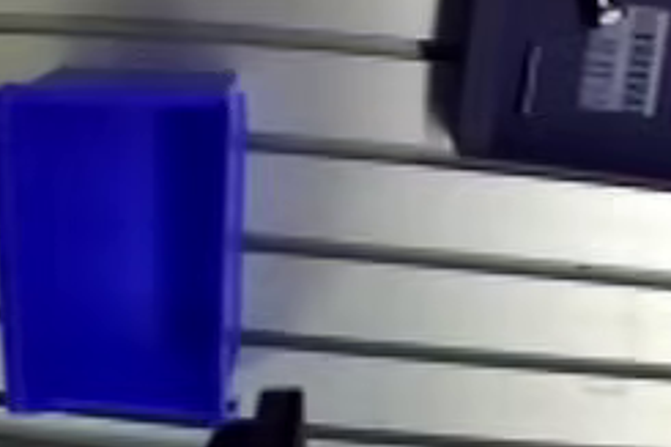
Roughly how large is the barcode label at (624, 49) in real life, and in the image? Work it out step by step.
Real span ~ 4.9 cm
Endpoints: (615, 111), (631, 8)
Span in the image = sqrt((631 - 615)**2 + (111 - 8)**2) = 104 px
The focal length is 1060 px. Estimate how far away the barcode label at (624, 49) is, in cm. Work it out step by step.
Distance = focal length * real span / span in the image = 1060 * 4.9 / 104 = 49.9 cm
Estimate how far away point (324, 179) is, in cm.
49.7
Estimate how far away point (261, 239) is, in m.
0.513
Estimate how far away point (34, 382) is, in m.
0.474
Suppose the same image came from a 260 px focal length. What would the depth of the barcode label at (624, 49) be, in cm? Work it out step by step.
Distance = focal length * real span / span in the image = 260 * 4.9 / 104 = 12.2 cm
